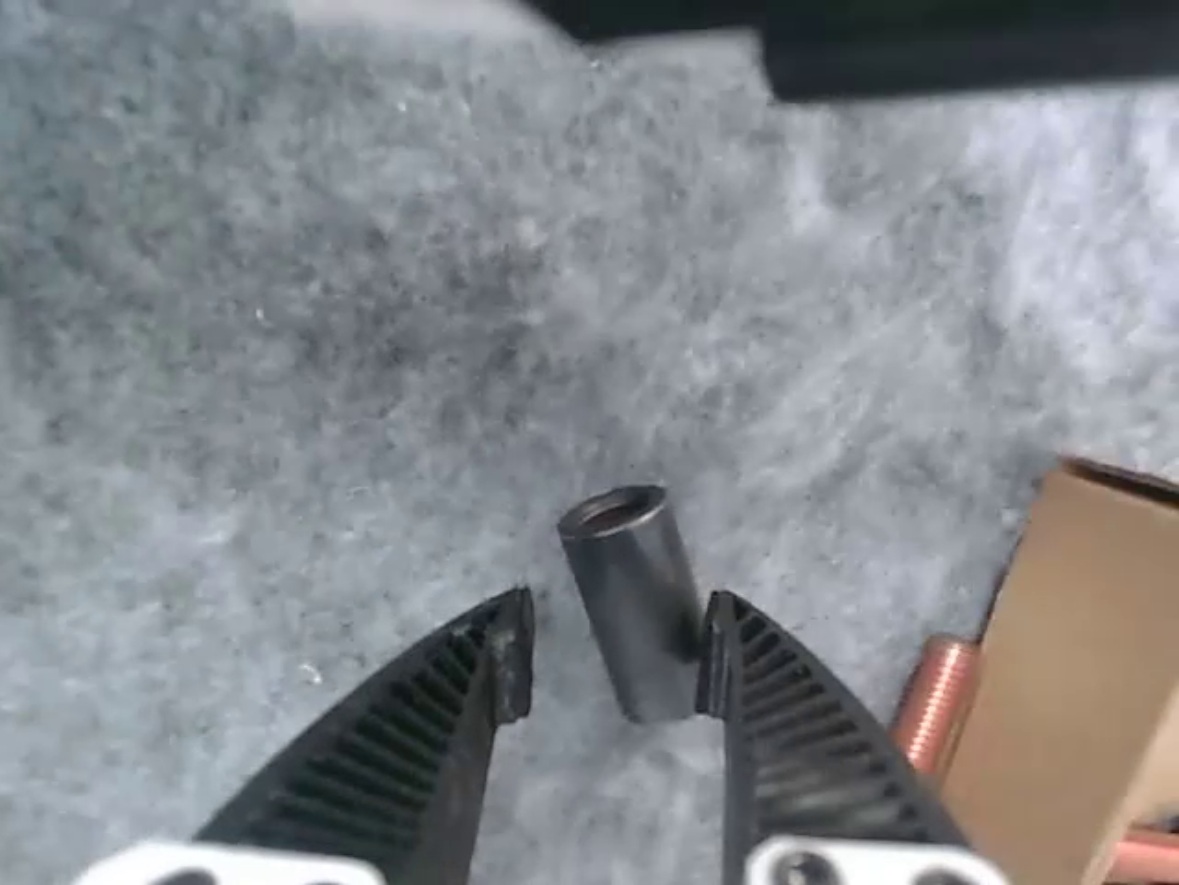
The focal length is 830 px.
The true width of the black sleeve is 1.7 cm.
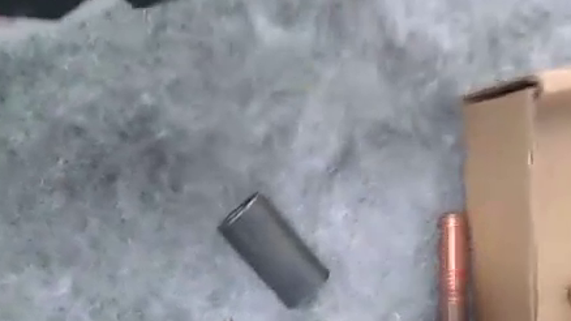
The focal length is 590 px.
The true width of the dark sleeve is 1.8 cm.
